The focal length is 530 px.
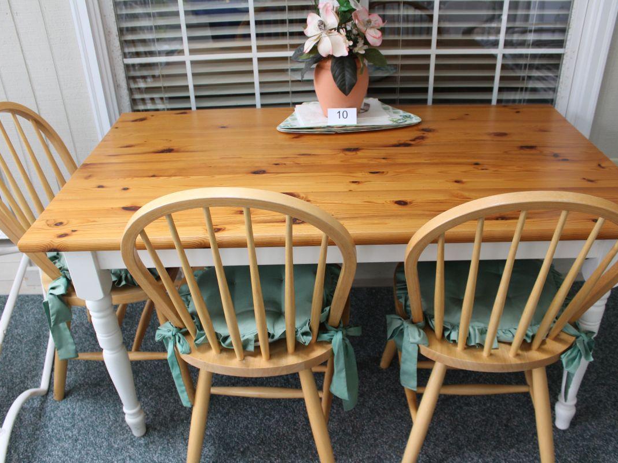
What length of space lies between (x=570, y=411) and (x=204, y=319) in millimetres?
1073

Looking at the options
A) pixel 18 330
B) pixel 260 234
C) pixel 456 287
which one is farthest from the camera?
pixel 18 330

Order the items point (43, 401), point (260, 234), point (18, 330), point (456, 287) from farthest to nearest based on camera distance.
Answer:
point (18, 330) → point (43, 401) → point (456, 287) → point (260, 234)

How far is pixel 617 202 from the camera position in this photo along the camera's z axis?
3.75 feet

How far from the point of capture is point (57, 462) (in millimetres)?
1466

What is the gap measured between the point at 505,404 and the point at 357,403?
1.48ft

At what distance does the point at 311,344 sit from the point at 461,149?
69cm

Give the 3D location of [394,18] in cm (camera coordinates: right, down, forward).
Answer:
(29, -72, 176)

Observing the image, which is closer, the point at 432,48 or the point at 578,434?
the point at 578,434

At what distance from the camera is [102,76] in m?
1.79

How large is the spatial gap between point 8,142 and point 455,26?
1425 mm

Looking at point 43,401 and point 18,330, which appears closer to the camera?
point 43,401

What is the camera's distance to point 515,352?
114 centimetres

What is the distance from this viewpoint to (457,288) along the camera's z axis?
1.32 m

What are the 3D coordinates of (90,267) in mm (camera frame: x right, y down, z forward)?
(-477, 79, 1150)

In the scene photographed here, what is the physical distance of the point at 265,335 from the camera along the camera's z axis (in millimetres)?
1108

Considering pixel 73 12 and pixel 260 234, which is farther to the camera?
pixel 73 12

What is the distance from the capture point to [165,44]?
181 centimetres

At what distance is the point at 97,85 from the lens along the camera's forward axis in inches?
70.6

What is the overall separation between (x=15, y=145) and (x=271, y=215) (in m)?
1.24

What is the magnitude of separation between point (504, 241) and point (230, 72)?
1.18 meters

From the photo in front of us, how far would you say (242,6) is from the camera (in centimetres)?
175

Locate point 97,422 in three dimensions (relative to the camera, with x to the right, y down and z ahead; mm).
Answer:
(-636, 573, 1584)
